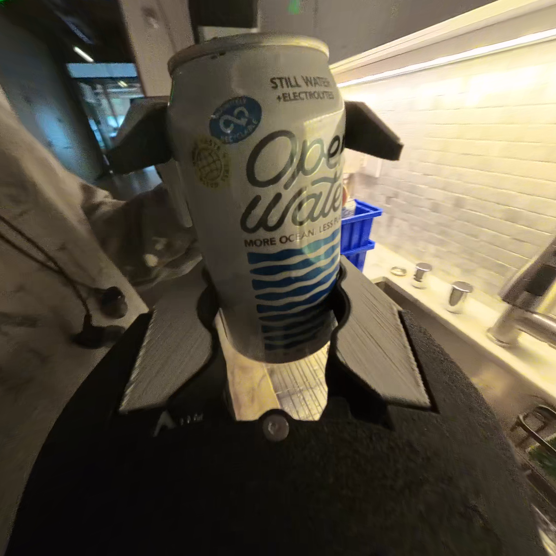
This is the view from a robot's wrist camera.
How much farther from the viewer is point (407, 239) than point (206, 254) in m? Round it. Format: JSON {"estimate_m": 0.64}
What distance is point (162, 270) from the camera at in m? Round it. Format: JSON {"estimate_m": 0.29}
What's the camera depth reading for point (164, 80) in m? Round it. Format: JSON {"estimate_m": 2.43}
